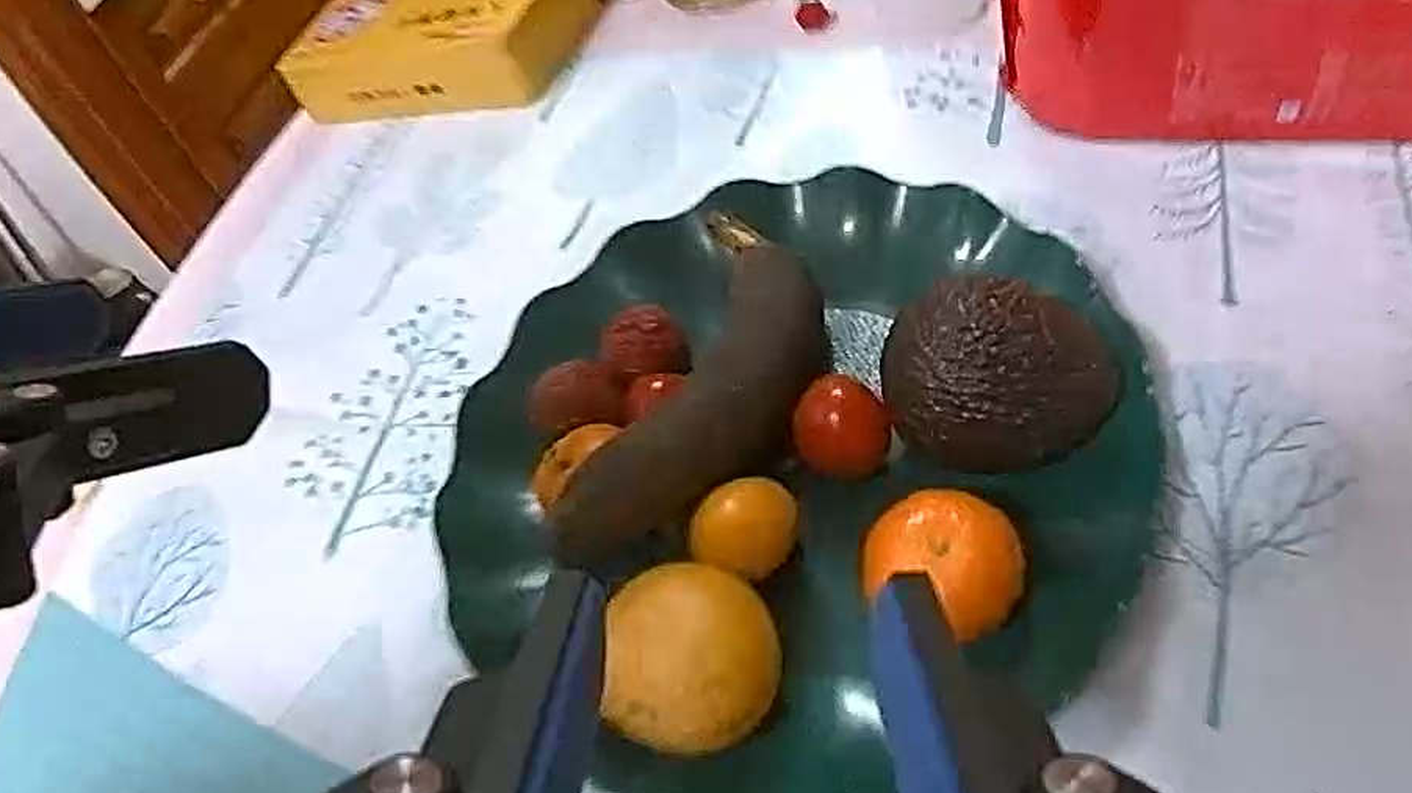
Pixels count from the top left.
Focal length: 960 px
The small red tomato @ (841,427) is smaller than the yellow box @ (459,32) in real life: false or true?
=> true
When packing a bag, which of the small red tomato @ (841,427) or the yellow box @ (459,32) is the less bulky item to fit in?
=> the small red tomato
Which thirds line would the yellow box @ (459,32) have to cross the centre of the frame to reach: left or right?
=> right
